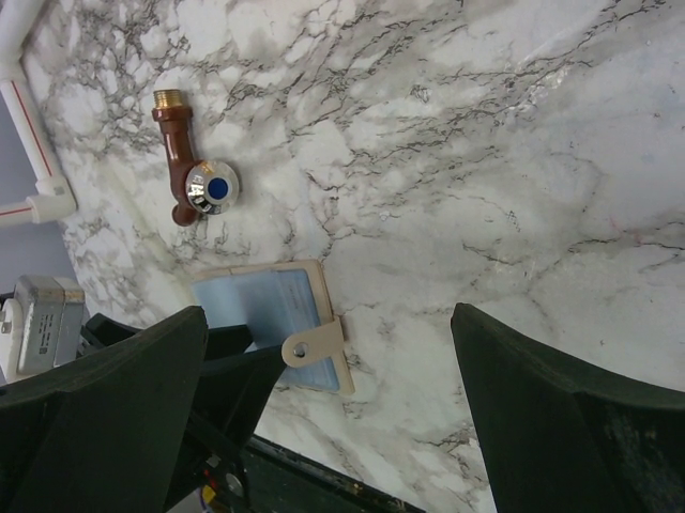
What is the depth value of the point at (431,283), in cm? 23.6 cm
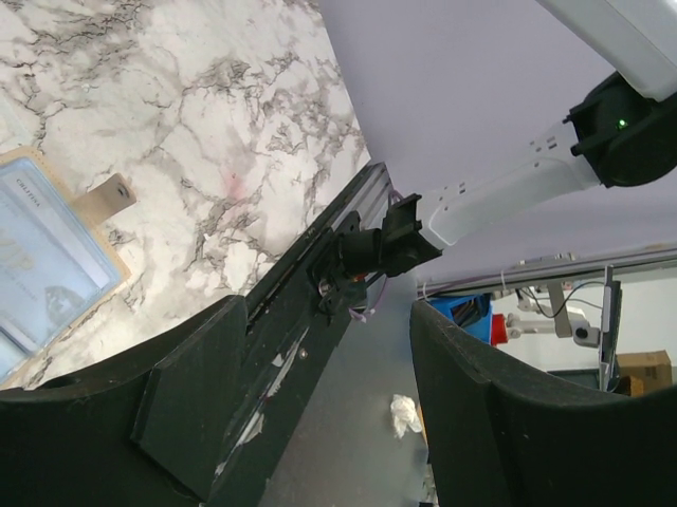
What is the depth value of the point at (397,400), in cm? 69.5 cm
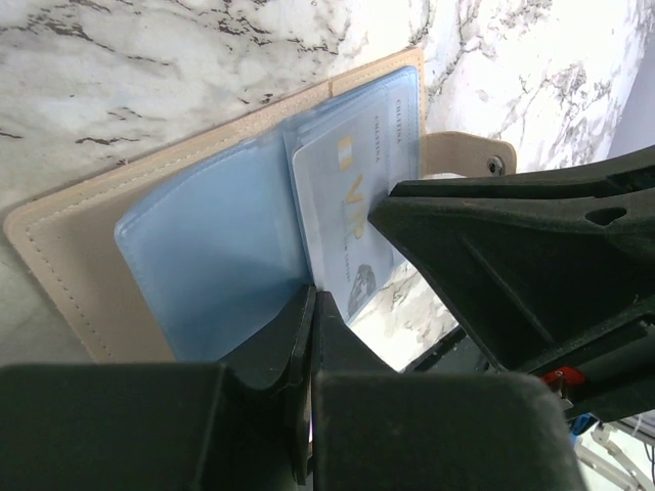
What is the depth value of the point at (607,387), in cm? 12.2 cm
